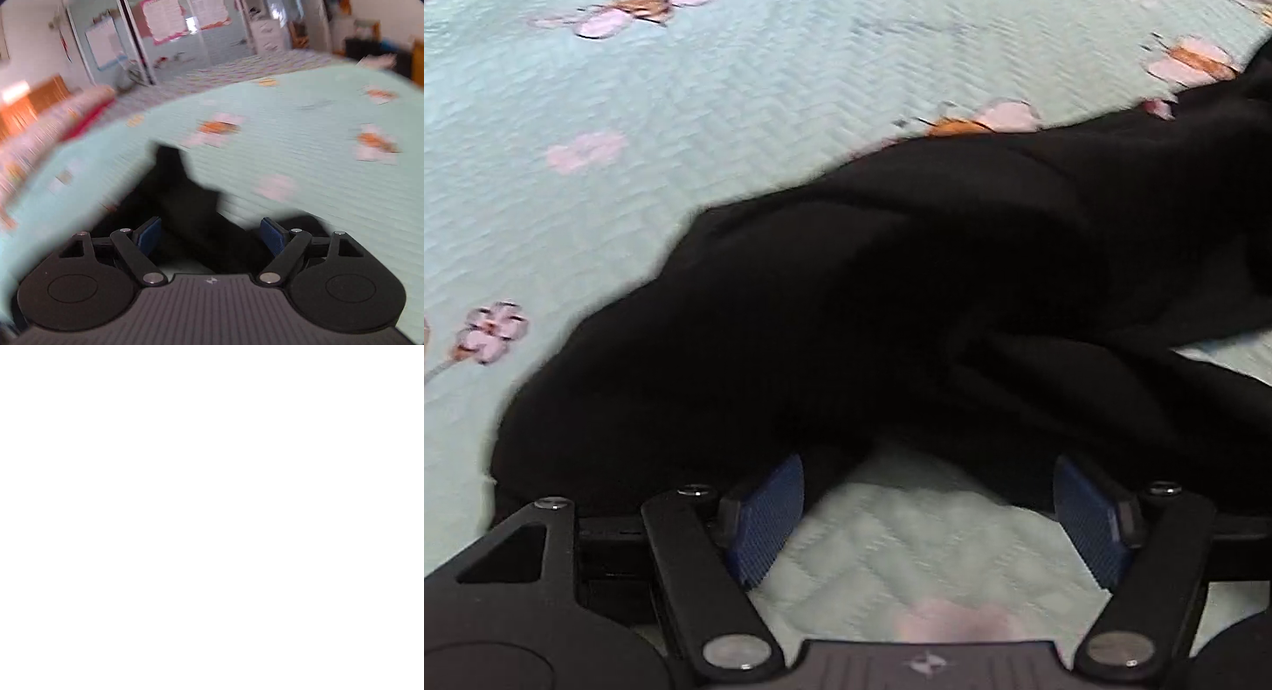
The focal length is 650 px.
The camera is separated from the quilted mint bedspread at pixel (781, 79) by 43.0 cm.
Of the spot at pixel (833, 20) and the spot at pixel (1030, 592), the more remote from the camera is the spot at pixel (833, 20).
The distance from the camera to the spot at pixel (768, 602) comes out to 18.3 cm.
